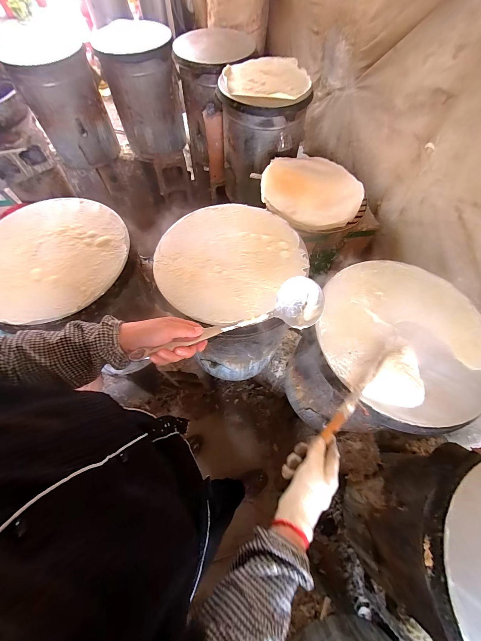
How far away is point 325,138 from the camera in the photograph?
4.426 feet

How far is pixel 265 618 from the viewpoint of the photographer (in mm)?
280

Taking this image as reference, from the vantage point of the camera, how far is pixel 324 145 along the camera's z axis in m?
1.347

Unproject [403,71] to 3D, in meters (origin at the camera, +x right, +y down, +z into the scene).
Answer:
(0.537, -0.817, 0.849)

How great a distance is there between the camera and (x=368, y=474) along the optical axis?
756 mm

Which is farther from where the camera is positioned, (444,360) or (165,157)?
(165,157)

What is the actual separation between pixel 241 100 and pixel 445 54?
665 millimetres

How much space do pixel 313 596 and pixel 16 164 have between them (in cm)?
264.1

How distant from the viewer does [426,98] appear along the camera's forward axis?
0.802 metres

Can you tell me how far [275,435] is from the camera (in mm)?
1300

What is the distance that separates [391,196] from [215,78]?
98.1 cm

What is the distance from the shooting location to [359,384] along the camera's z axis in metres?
0.500

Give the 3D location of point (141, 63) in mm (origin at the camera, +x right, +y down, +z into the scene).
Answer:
(-500, -1293, 1298)

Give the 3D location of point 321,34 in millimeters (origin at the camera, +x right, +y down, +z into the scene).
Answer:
(360, -1278, 1154)

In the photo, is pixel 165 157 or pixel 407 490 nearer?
pixel 407 490

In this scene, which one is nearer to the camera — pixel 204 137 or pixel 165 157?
pixel 204 137

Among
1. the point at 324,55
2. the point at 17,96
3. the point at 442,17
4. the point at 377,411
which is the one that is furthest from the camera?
the point at 17,96

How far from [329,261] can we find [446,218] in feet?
1.362

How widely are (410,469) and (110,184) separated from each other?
2.498 meters

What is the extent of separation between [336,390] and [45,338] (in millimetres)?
520

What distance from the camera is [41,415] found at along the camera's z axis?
260 millimetres

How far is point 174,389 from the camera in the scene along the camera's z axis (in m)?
1.383

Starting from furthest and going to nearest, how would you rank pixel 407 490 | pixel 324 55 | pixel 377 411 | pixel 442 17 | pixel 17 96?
pixel 17 96 → pixel 324 55 → pixel 442 17 → pixel 407 490 → pixel 377 411
